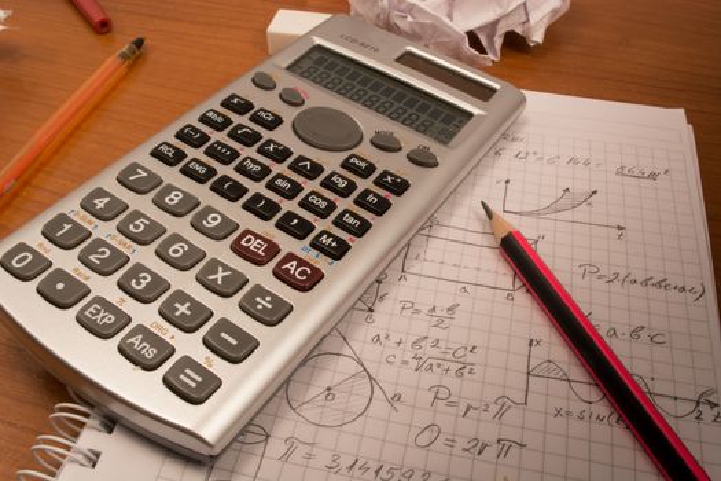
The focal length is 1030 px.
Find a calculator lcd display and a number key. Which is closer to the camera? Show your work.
Calculator lcd display: pixel (381, 94), depth ≈ 35.4 cm
Number key: pixel (102, 257), depth ≈ 28.3 cm
Compare the depths: 28.3 < 35.4
Closer: number key
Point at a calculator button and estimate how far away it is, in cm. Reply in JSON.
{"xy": [327, 128], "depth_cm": 33.1}
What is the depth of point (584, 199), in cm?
34.0
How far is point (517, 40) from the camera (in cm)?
41.9
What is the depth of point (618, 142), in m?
0.363
